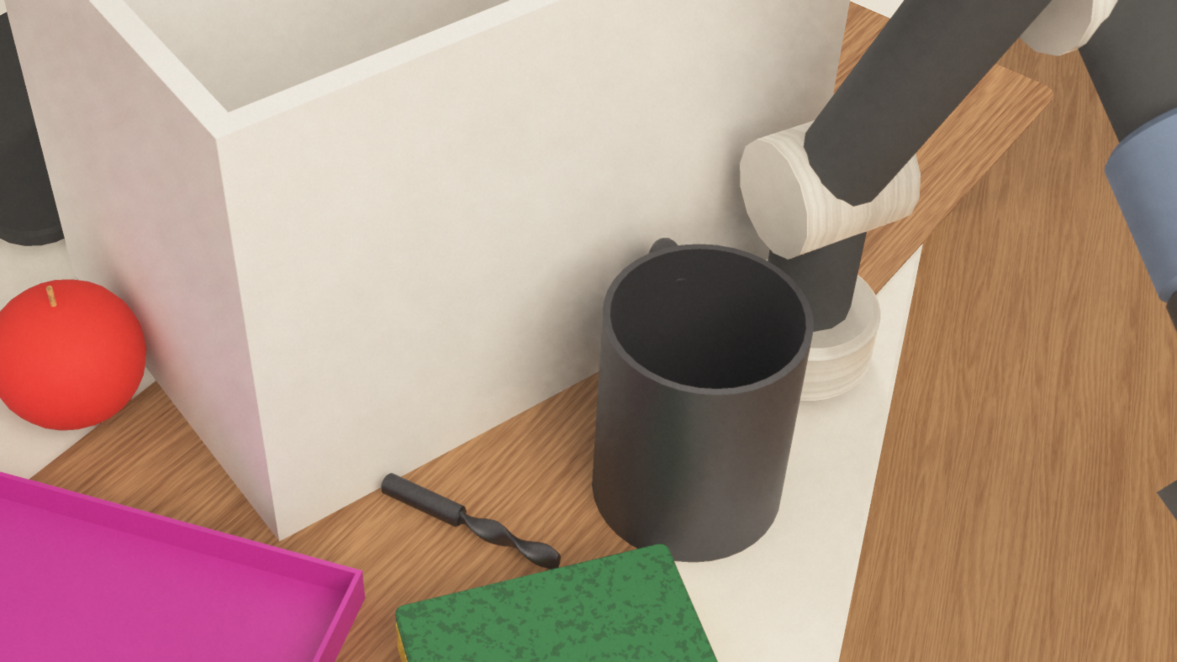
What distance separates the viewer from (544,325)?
73.5 centimetres

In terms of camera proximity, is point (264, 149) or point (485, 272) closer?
point (264, 149)

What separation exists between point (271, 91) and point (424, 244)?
0.665ft

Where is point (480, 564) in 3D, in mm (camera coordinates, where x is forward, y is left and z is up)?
(706, 46, -99)

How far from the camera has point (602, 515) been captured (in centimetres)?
72.5

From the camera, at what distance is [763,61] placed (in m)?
0.72

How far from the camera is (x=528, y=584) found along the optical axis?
0.67 meters

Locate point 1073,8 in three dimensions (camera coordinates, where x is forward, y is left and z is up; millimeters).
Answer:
(574, -166, 111)

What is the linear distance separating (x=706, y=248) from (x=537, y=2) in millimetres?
134

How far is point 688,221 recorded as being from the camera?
2.479 feet

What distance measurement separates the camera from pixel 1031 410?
1709 mm

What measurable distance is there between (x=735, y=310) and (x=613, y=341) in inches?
3.17

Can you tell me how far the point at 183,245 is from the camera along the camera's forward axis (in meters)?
0.64

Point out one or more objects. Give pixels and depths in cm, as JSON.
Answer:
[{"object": "mug", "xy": [688, 438], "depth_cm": 65.3}]

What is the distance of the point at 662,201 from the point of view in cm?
73.3

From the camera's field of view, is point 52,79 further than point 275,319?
Yes

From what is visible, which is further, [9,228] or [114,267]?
[9,228]

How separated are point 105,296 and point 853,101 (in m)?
0.33
